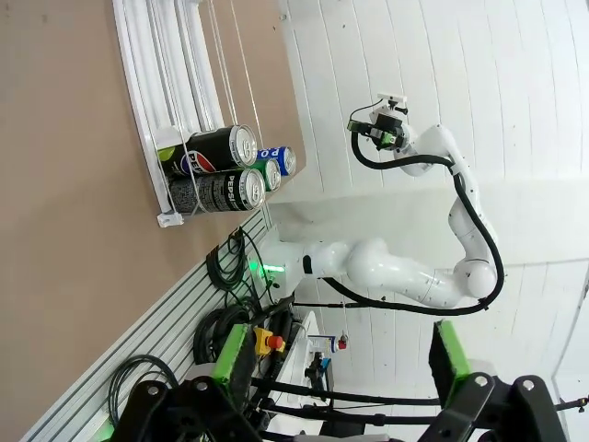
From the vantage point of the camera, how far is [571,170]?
1.464m

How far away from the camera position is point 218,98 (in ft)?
2.009

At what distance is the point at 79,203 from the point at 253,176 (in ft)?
0.727

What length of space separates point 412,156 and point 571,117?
144.8 centimetres

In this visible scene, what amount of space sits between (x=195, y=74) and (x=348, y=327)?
219.5cm

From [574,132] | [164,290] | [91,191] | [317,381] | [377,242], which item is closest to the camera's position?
[91,191]

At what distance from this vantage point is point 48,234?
11.32 inches

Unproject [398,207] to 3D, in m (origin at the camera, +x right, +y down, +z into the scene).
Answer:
(0.619, -0.103, 1.919)

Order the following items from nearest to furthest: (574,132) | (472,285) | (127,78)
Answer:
(127,78) → (472,285) → (574,132)

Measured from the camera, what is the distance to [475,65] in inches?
57.69

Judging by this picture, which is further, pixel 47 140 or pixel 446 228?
pixel 446 228

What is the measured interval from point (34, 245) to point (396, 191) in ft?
6.058

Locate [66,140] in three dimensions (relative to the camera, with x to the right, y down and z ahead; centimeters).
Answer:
(-25.9, -9.6, 30.9)

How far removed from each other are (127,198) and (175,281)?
153 millimetres

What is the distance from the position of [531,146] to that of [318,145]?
4.197 feet

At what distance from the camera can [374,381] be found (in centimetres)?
253.0

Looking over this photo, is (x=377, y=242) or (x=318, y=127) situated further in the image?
(x=318, y=127)

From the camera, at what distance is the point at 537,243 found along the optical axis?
67.08 inches

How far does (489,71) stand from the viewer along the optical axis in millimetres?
1451

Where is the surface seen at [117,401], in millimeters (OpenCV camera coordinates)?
(-312, 312, 471)

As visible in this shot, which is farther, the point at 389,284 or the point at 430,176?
the point at 430,176

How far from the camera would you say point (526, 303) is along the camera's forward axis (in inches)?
74.51

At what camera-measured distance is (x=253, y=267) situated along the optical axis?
0.990 m
